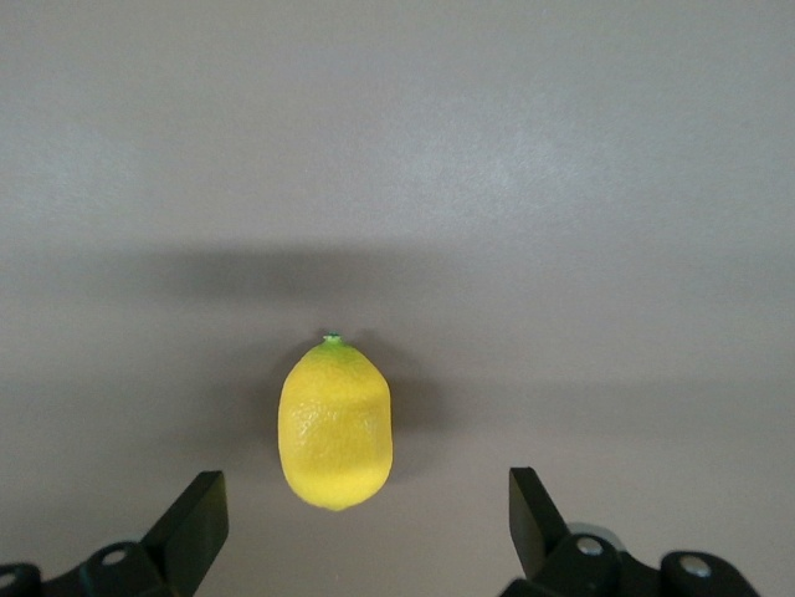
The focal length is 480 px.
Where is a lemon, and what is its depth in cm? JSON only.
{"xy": [336, 417], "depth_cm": 22.8}
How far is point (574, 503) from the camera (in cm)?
29.2
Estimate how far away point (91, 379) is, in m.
0.280
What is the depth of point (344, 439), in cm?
22.8
